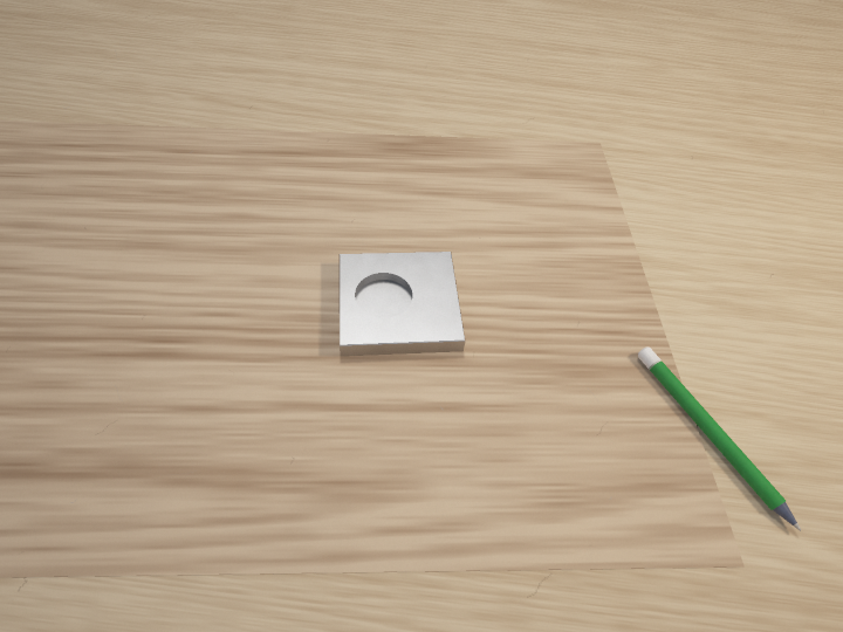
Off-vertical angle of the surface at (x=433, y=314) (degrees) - 90°
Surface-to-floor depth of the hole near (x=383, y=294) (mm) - 6 mm
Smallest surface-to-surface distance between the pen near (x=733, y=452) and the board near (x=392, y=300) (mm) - 96 mm
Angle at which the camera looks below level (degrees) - 53°
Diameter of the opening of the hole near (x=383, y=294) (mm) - 32 mm
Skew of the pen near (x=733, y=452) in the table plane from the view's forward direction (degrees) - 33°
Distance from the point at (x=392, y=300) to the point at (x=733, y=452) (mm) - 190 mm
